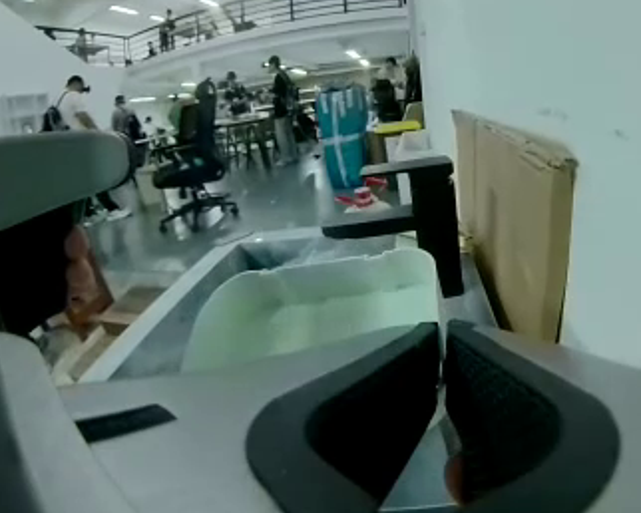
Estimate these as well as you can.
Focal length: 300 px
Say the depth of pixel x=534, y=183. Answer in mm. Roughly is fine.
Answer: around 176 millimetres
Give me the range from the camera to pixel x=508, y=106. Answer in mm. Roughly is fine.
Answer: around 251 millimetres
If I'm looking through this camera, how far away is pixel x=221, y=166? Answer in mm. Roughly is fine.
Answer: around 2616 millimetres
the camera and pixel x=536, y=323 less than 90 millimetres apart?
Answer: no
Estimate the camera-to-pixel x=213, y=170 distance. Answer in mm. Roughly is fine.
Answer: around 2585 millimetres
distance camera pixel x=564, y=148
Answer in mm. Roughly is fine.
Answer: around 140 millimetres
